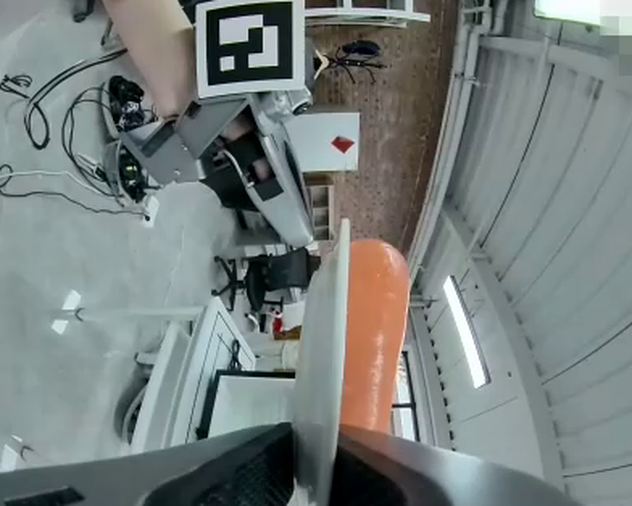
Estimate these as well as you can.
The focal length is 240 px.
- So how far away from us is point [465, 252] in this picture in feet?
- ~7.8 ft
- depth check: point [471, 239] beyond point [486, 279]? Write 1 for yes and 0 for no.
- 1
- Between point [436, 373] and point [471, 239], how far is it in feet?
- ~6.7 ft
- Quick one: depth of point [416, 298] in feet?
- ~13.0 ft
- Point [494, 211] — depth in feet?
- ~7.1 ft
